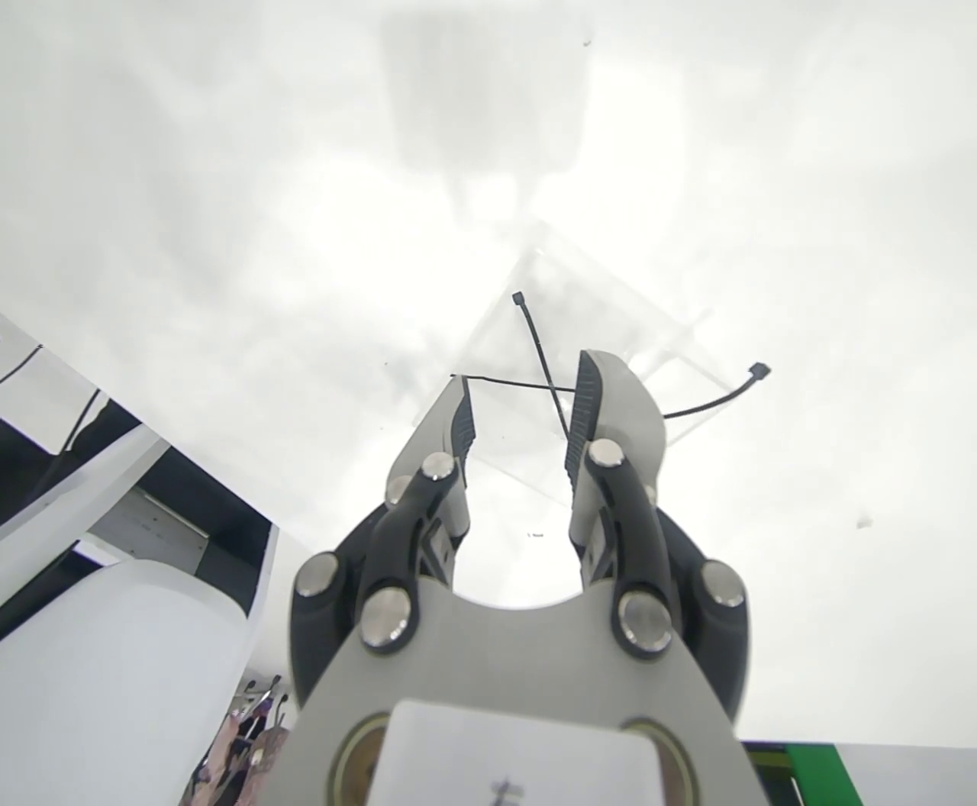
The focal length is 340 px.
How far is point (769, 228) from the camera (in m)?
0.131
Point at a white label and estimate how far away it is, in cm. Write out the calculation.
Pixel: (443, 754)
Endpoints: (381, 752), (656, 752)
Span in pixels = 656 - 381 = 275 px
Actual span ≈ 3.5 cm
Distance = focal length × actual span / span in pixels = 340 × 3.5 / 275 = 4.3 cm
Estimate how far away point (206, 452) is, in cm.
23.8
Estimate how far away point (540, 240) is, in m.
0.142
